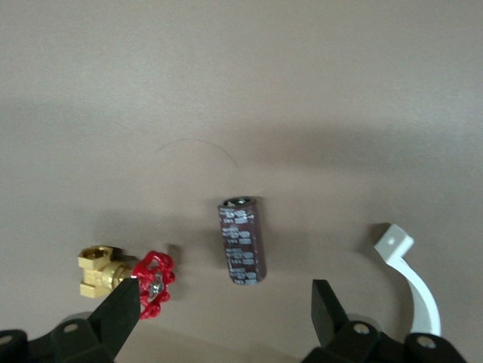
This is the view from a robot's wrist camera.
The along-axis distance from the fingertips to the white curved hook works out to 2.0 inches.
The TCP must translate sideways to align with the white curved hook, by 4.8 inches to the right.
The separation between the fingertips and the dark brown electrolytic capacitor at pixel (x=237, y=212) measures 2.4 inches.
Aligning the fingers with the white curved hook, as seen in the wrist camera, takes a vertical move of 0.6 inches up.
